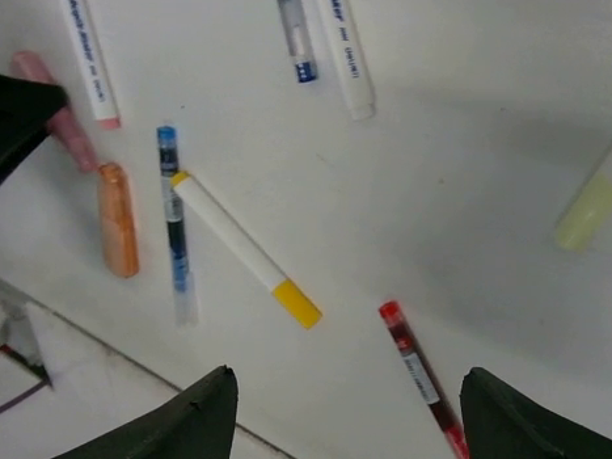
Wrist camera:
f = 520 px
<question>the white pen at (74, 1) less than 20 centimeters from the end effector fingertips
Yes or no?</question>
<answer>no</answer>
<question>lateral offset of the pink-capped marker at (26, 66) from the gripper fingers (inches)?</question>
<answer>left: 8.4 inches</answer>
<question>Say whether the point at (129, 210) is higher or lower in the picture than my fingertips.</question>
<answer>higher</answer>
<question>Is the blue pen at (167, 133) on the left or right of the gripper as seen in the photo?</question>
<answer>left</answer>
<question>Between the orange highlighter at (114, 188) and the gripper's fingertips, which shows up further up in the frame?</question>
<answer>the orange highlighter at (114, 188)</answer>
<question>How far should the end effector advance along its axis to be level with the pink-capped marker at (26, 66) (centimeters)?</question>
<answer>approx. 25.8 centimeters</answer>
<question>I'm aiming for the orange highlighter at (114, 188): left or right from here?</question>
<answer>left</answer>
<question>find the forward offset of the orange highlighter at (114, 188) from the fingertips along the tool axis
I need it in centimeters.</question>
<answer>approx. 20.5 centimeters</answer>
